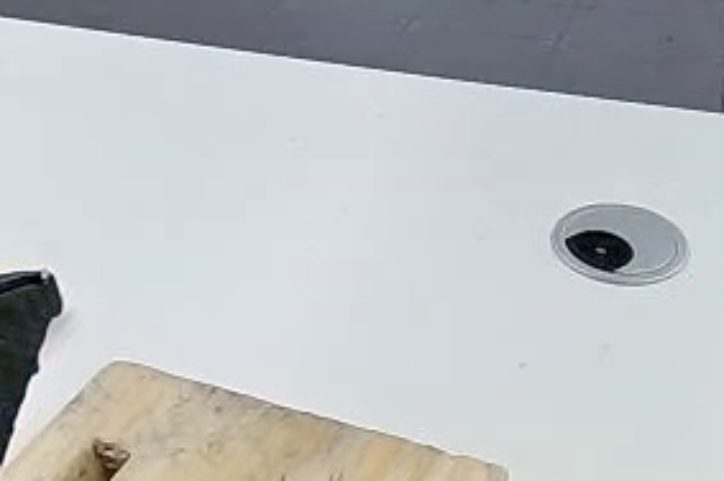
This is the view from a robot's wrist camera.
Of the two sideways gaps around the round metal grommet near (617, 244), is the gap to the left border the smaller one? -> no
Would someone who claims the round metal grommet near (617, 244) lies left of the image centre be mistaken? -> yes
